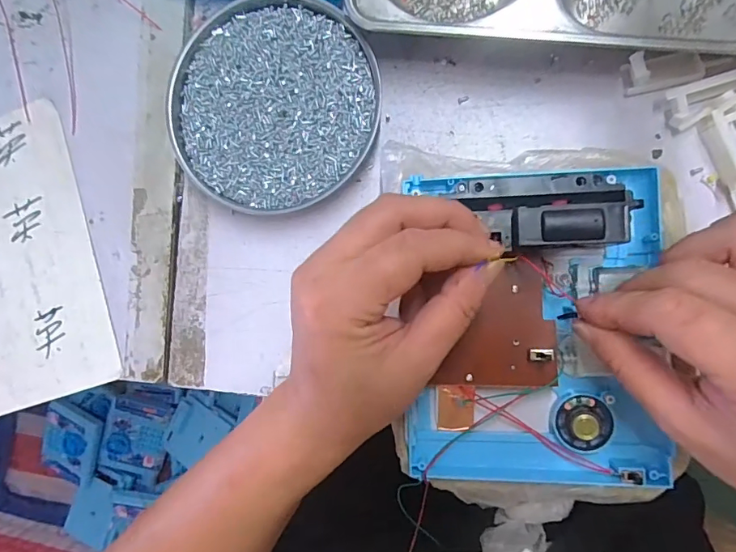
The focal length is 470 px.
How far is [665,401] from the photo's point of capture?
19.0cm

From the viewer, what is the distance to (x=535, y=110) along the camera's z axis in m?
0.289

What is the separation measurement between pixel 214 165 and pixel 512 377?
0.223 metres

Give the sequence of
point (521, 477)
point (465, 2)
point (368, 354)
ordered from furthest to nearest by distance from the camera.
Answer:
point (465, 2), point (521, 477), point (368, 354)

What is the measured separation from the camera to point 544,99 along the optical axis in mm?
288

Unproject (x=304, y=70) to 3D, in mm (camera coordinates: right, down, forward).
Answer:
(-41, -131, 298)

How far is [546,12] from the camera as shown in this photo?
0.848 ft

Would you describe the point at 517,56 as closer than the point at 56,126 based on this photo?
Yes

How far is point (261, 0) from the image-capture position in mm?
295

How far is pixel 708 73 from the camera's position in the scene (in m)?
0.264

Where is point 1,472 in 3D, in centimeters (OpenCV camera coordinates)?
(-85.0, 45.5, 109.9)

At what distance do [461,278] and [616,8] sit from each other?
206mm

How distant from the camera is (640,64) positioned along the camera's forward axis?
0.855 feet

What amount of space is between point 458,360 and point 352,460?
16.2cm

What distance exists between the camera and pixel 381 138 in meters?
0.301

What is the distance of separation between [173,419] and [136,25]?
0.854 meters

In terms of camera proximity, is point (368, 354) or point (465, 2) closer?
point (368, 354)

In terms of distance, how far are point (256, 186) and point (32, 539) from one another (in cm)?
116.6

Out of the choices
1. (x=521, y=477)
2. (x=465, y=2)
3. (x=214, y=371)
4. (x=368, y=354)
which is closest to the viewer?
(x=368, y=354)

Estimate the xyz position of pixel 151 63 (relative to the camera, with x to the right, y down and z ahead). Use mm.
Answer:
(-150, -148, 326)

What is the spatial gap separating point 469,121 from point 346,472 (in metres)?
0.274

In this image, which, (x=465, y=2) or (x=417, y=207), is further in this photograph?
(x=465, y=2)

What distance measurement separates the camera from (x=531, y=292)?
24.9 cm
